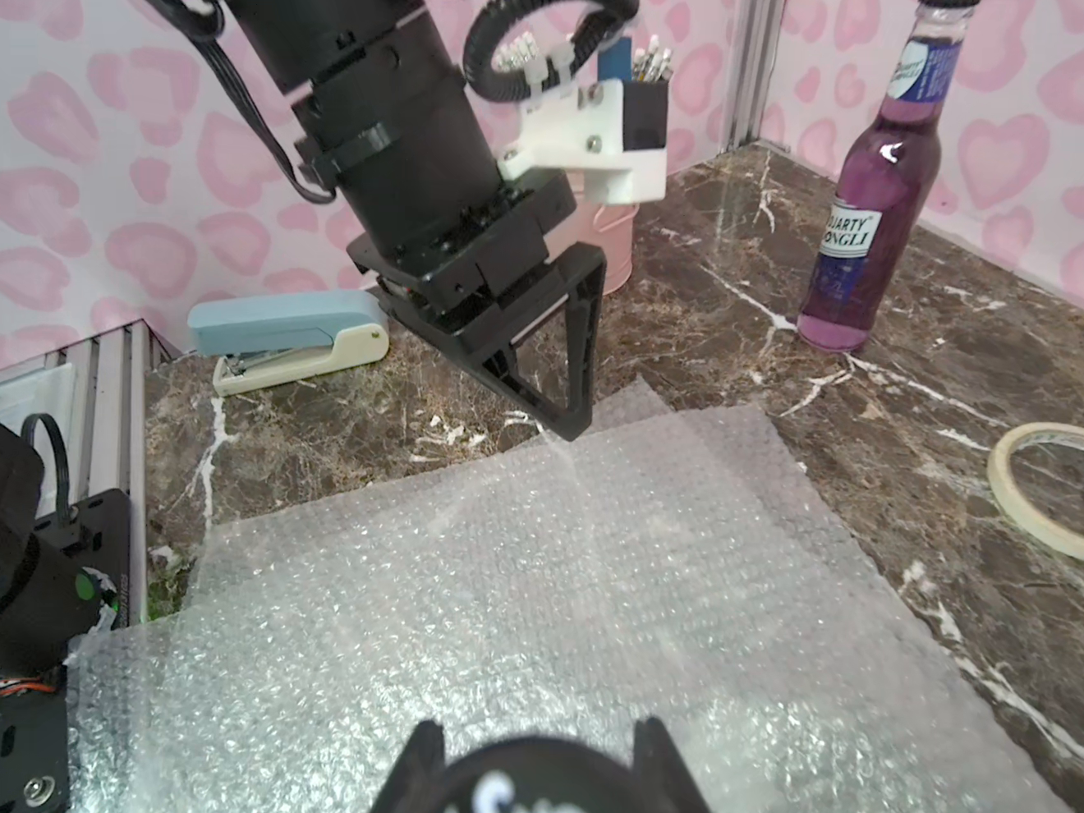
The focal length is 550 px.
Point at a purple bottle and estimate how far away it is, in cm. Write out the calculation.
Position in the image: (894, 156)
Edges: (852, 146), (933, 180)
Size in the image = sqrt((933 - 852)^2 + (180 - 146)^2) = 88 px
Physical size: about 5.1 cm
Distance = focal length * physical size / size in the image = 550 * 5.1 / 88 = 31.9 cm
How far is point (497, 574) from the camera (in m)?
0.339
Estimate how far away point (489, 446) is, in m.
0.406
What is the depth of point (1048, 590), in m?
0.301
